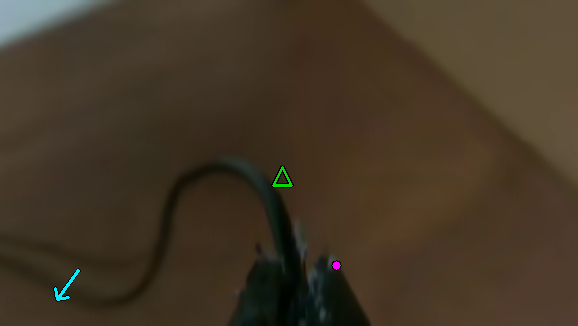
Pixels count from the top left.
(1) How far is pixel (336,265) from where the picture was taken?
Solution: 361 millimeters
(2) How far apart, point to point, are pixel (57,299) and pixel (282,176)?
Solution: 173 millimeters
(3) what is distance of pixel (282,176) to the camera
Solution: 394 millimeters
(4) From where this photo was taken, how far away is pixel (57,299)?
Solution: 338 millimeters
